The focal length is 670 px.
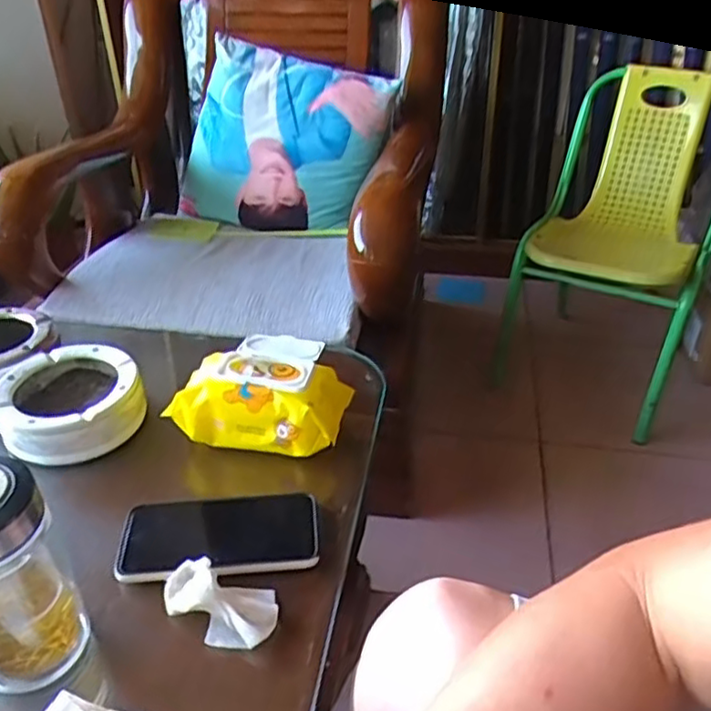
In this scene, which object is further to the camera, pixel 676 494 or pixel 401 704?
pixel 676 494

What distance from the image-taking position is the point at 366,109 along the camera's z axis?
4.322 feet

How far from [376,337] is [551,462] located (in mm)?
466

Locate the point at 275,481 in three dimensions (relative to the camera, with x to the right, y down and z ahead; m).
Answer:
(-0.082, 0.129, 0.685)

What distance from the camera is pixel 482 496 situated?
4.339 feet

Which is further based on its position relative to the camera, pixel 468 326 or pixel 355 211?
pixel 468 326

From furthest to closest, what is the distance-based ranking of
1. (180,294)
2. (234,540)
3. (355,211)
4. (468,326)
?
(468,326)
(180,294)
(355,211)
(234,540)

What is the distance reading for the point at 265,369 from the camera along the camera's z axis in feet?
2.203

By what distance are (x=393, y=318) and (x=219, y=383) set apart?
1.868 feet

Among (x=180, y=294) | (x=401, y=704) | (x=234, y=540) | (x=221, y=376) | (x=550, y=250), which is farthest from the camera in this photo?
(x=550, y=250)

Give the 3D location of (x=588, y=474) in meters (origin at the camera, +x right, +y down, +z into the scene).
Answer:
(0.462, 0.236, 1.330)

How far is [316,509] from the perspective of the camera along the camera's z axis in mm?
602

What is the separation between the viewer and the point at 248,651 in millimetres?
497

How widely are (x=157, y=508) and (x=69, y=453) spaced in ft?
0.420

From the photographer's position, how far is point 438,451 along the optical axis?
131.7 centimetres

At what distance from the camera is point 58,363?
2.430ft

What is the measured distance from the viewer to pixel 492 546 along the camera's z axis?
1186 millimetres

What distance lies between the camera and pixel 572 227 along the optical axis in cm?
134.6

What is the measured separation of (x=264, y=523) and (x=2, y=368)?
360 mm

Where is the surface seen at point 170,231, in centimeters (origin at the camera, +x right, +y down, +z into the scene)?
(-38.5, -25.6, 139.1)

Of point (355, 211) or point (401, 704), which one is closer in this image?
point (401, 704)

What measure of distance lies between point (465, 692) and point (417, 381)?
3.303 ft

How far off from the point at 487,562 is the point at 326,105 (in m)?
0.917
